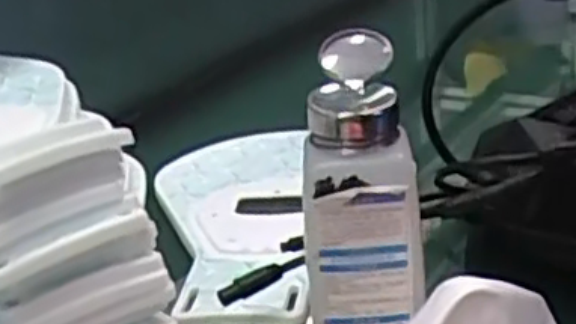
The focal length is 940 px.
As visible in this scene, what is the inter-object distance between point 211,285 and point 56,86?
0.141 meters

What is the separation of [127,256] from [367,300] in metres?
0.108

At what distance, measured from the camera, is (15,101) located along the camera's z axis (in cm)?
52.3

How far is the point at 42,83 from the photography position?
54.2cm

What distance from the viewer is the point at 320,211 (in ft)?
1.337

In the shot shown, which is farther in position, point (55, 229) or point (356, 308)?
point (356, 308)

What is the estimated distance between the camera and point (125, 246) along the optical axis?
1.313ft

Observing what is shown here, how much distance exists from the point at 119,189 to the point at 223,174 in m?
0.257

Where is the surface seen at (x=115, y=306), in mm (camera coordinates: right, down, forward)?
(-73, 61, 403)

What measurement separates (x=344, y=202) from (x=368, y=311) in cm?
5.7

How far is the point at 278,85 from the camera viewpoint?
4.177 feet

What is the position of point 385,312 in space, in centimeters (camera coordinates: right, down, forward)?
(4.5, 6.9, 42.6)

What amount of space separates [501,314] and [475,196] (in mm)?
82

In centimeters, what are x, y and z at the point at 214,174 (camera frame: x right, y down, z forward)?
(-5.0, 0.9, 66.4)

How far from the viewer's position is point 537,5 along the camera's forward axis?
124.7cm

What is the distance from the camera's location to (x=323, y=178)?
0.403 meters

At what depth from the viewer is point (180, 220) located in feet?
1.938

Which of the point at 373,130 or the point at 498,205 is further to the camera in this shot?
the point at 498,205

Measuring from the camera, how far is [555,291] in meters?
0.470

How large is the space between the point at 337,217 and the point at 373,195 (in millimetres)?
19
